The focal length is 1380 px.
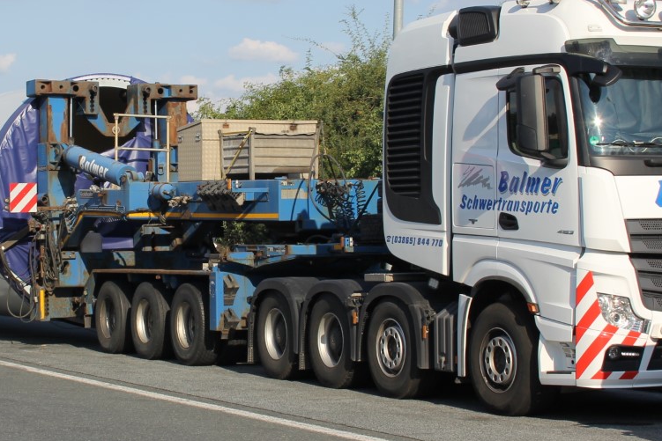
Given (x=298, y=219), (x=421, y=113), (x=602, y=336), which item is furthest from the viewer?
(x=298, y=219)

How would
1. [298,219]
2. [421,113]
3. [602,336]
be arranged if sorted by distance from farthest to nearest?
[298,219], [421,113], [602,336]

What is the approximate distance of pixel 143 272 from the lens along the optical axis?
1725cm

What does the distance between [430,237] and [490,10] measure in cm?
209

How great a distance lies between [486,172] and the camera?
11.8 m

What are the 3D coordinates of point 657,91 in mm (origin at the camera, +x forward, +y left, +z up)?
(11064, -2544, 1018)

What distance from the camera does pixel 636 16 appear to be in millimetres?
11181

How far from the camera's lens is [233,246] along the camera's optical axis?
15.8 m

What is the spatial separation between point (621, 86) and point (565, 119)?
51 cm

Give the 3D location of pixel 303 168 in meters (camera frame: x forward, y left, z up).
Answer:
(16.22, 0.32, 0.61)

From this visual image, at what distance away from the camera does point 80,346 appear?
63.3ft

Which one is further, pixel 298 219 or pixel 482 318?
pixel 298 219

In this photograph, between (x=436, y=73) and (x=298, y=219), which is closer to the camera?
(x=436, y=73)

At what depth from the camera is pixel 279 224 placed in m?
15.5

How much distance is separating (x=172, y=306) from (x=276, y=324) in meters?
2.36

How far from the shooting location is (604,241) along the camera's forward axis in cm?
1066

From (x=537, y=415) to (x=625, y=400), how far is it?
2.02 meters

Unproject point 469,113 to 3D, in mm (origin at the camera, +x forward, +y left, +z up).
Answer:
(12080, -1191, 933)

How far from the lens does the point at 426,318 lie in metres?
12.4

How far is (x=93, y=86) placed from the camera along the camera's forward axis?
1904 centimetres

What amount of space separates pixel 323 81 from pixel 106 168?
10.7 metres

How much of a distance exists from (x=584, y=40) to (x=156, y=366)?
7.33m

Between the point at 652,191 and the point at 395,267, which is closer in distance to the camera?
the point at 652,191
